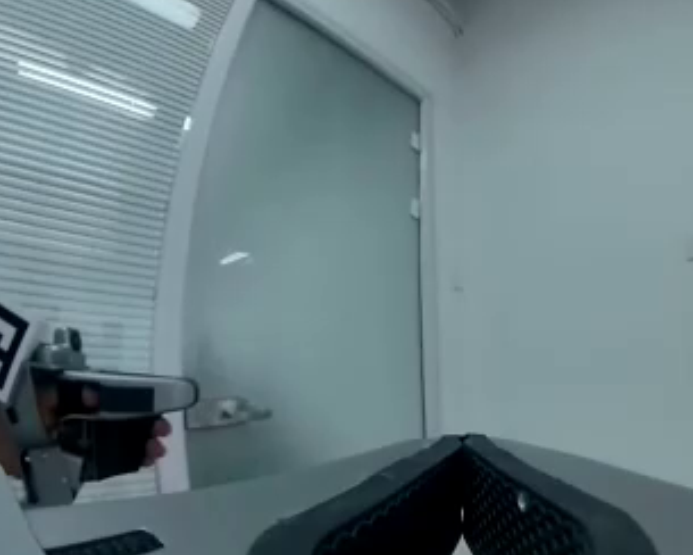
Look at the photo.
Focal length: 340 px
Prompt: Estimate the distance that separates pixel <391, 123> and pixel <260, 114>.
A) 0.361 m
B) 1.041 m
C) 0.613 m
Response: C

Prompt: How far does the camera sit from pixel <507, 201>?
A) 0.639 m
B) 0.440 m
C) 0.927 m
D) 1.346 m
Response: D

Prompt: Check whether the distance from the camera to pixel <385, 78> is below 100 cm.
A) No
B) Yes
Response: A

